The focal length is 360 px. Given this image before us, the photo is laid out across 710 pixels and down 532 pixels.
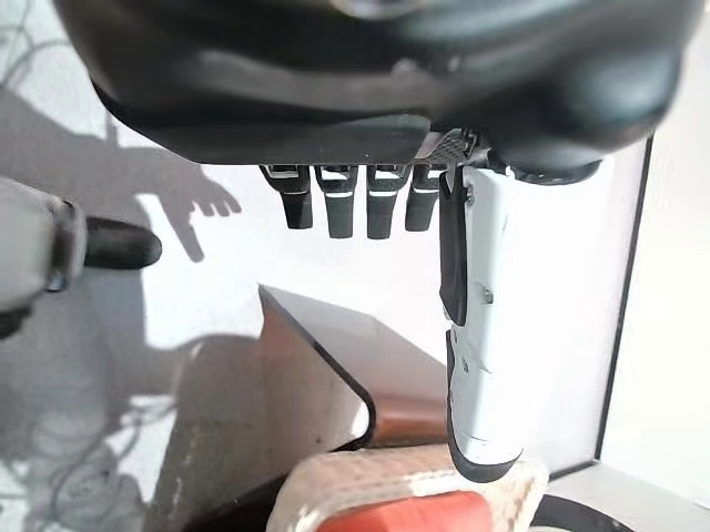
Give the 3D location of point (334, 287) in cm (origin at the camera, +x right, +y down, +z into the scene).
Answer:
(-5.6, 4.9, 67.8)

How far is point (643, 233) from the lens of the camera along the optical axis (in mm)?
1559

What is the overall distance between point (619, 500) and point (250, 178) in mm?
1697

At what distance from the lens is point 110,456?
1.547ft

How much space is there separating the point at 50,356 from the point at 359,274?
0.474m

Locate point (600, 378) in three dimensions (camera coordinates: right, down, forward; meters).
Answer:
(1.001, 0.491, 1.506)

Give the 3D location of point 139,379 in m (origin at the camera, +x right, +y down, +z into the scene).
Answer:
(-0.306, 0.160, 0.489)

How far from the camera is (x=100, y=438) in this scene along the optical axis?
46.5 cm

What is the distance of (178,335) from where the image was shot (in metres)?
0.516

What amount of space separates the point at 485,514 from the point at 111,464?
1.542 feet

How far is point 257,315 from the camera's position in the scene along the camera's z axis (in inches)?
23.16

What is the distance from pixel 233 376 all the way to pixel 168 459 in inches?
5.40

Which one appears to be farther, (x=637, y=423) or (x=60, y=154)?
(x=637, y=423)

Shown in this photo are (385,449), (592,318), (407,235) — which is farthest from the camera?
(592,318)

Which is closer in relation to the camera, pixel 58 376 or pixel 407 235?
pixel 58 376

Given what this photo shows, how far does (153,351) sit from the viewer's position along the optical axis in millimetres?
498

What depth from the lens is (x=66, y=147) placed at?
0.432 metres

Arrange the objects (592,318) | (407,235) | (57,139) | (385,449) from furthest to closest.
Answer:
(592,318), (407,235), (57,139), (385,449)

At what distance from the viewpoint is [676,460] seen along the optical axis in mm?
1445

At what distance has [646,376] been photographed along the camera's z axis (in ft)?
4.931

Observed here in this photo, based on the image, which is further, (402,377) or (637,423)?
(637,423)

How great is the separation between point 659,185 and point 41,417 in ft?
6.782

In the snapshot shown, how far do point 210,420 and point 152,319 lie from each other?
181mm
